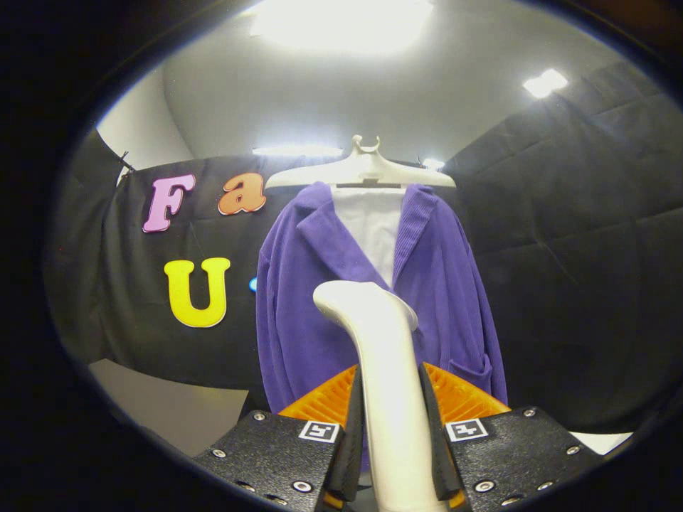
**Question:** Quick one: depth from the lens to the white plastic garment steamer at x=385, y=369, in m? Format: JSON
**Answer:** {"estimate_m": 0.111}

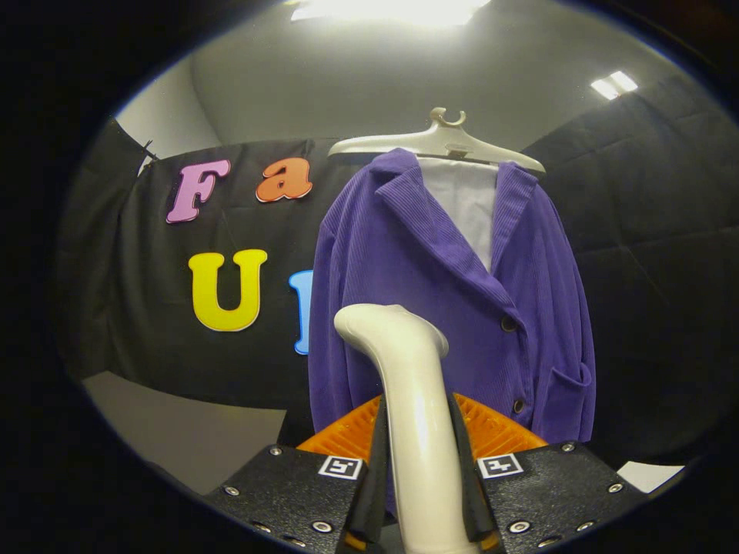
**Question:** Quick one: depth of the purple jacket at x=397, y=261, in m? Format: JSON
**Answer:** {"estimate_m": 0.281}

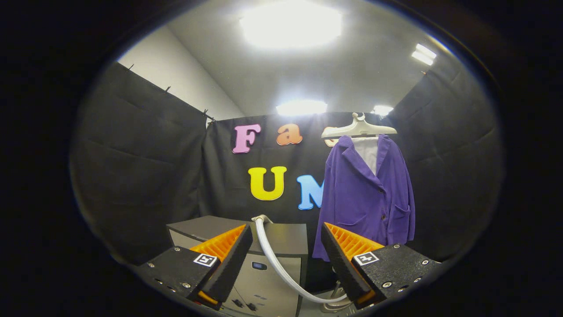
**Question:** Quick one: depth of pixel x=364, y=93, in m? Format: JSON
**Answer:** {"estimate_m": 2.324}

